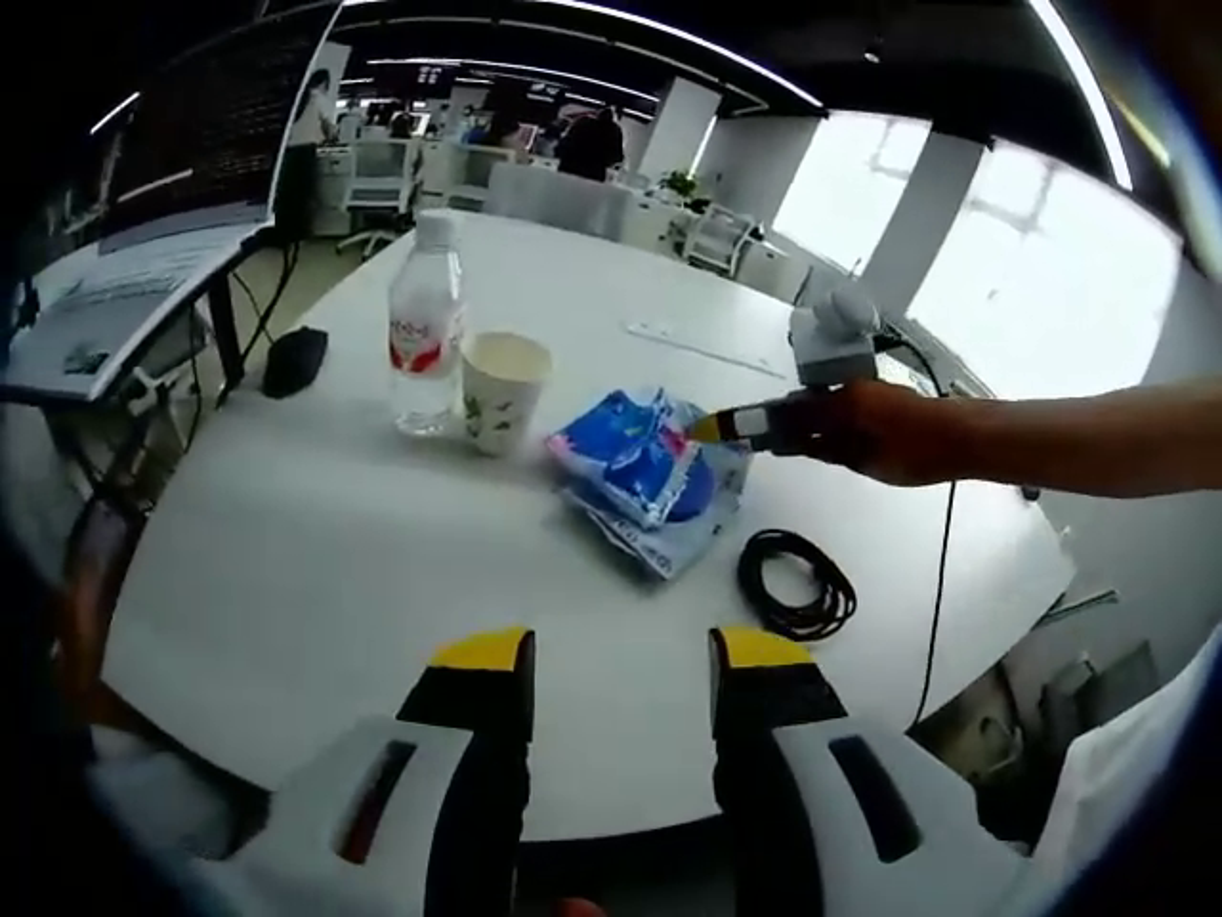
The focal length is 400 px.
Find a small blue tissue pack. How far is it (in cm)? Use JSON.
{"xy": [659, 491], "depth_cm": 31.8}
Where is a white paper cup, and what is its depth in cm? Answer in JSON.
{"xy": [506, 411], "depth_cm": 27.9}
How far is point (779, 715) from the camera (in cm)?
6.7
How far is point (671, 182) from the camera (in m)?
3.069
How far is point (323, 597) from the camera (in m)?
0.180
